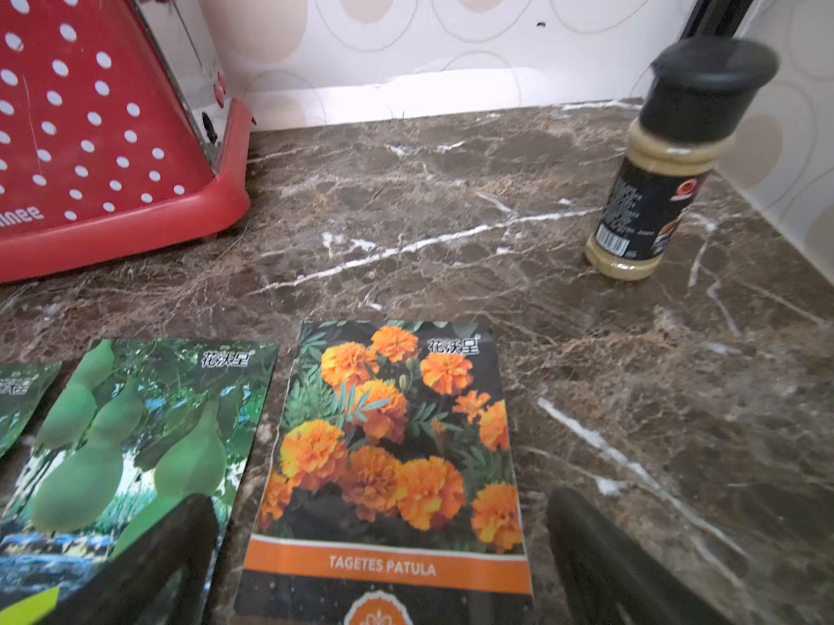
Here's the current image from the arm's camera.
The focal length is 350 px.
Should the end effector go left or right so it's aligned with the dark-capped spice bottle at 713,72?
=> Right
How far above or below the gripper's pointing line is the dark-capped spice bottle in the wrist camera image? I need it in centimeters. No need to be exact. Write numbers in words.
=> Up ten centimetres
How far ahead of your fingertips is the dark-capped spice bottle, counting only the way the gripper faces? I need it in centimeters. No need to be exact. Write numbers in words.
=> Ten centimetres
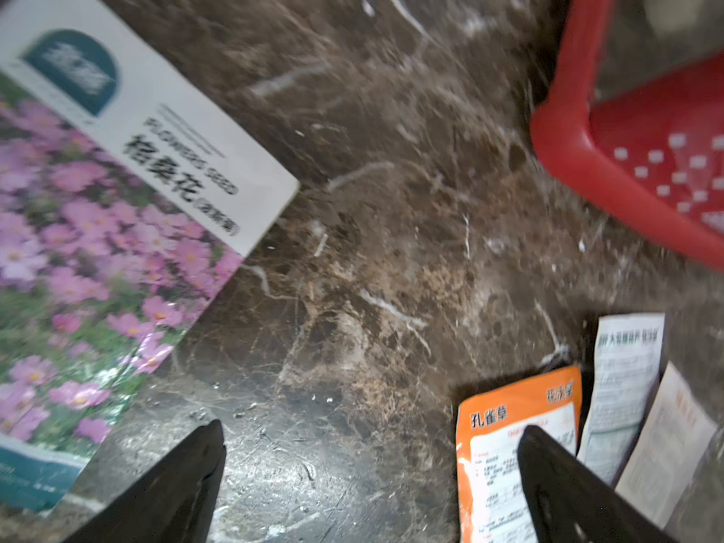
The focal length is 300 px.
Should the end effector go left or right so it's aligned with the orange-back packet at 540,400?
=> Right
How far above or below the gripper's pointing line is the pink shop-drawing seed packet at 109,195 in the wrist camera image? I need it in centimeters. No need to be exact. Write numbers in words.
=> Up six centimetres
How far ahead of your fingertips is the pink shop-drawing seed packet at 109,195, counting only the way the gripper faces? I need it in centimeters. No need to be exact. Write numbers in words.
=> Six centimetres
